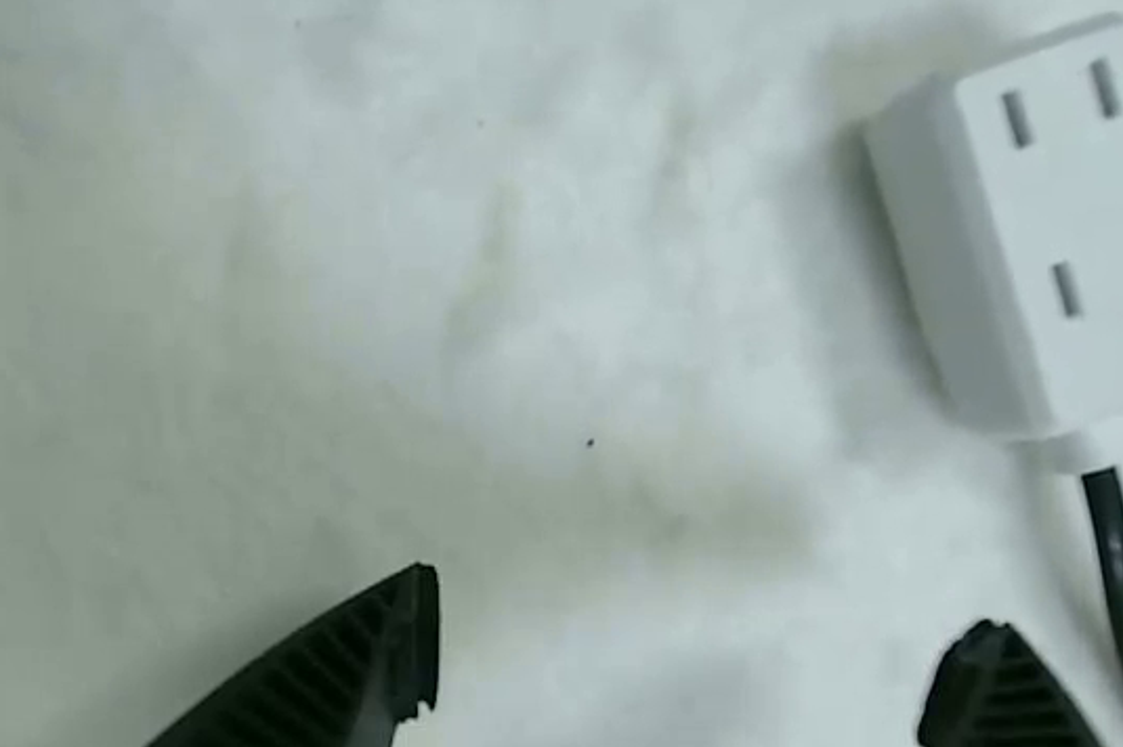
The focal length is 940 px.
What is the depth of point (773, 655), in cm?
14.5
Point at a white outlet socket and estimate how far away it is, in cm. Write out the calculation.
Pixel: (1044, 231)
Endpoints: (1001, 63), (1082, 423)
Apparent size = sqrt((1082 - 1001)^2 + (423 - 63)^2) = 369 px
Real size: about 4.8 cm
Depth = focal length * real size / apparent size = 940 * 4.8 / 369 = 12.2 cm
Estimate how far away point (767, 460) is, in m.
0.143
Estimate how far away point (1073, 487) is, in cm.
14.7
